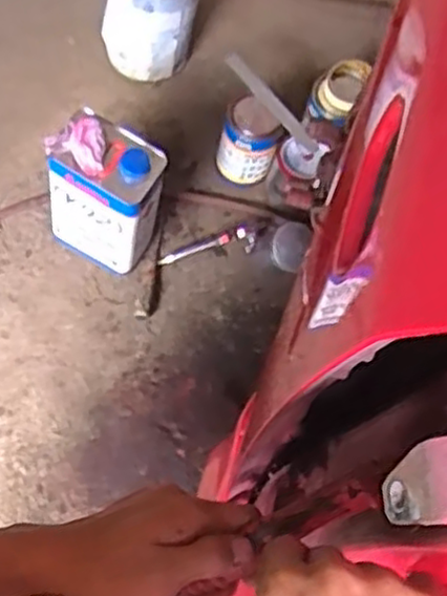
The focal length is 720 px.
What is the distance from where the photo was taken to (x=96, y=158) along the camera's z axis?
3.948ft

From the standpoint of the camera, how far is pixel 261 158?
59.58 inches

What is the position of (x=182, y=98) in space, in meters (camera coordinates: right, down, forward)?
(-0.100, -0.407, 1.658)

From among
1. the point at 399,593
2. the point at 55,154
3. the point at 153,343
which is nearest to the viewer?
the point at 399,593

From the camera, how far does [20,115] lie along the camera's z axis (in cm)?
158.0

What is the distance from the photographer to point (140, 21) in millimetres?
1552

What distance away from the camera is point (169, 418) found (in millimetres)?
1358

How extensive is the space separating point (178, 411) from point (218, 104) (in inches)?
25.63

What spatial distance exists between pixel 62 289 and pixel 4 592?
3.671 ft

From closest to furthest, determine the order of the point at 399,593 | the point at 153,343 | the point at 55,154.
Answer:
1. the point at 399,593
2. the point at 55,154
3. the point at 153,343

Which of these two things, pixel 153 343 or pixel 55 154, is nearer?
pixel 55 154

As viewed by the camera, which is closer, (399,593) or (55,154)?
(399,593)

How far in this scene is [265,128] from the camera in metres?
1.469

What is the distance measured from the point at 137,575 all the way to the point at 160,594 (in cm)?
1.5

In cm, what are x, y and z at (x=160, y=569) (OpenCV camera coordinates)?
(-2.9, 12.8, 32.6)

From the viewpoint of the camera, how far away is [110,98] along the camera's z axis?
1641 mm

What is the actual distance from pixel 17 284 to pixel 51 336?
0.423 ft

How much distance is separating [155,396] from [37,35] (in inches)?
35.59

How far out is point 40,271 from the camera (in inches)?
55.87

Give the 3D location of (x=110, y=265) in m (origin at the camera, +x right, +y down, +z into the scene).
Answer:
(-0.217, -0.058, 1.395)

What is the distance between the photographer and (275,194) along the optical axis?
154.8 centimetres

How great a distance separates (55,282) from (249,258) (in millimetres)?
378
